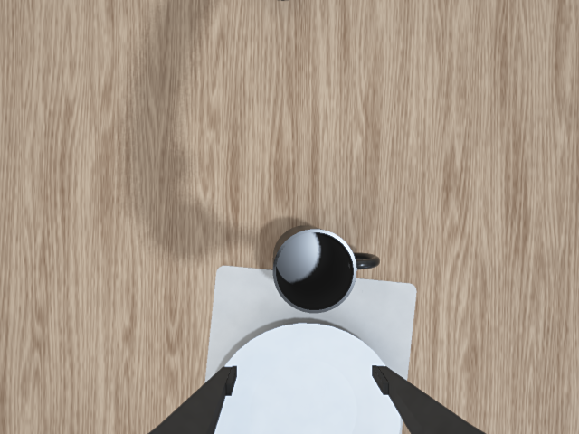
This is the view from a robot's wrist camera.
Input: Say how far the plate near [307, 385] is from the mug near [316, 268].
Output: 15.1 cm.
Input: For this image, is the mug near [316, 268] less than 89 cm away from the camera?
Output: Yep.
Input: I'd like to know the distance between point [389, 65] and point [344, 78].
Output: 6.2 cm.
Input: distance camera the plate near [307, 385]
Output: 45.6 cm.
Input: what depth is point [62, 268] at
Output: 44.7 cm.
